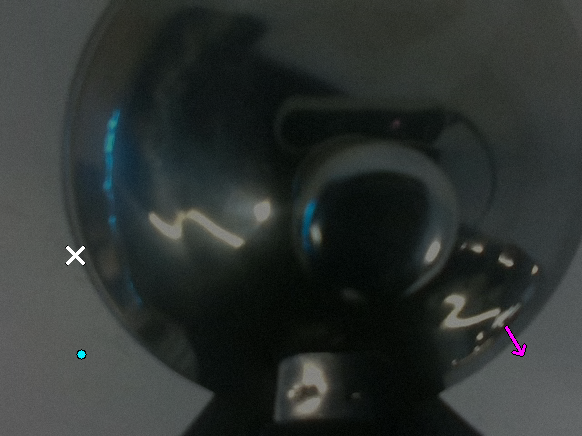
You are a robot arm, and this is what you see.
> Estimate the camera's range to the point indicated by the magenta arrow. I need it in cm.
Looks like 20.4 cm.
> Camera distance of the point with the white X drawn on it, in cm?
That's 19.3 cm.
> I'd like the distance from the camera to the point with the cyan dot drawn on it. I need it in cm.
I'd say 20.1 cm.
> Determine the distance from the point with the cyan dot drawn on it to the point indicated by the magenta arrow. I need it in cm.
Around 19.5 cm, point to point.
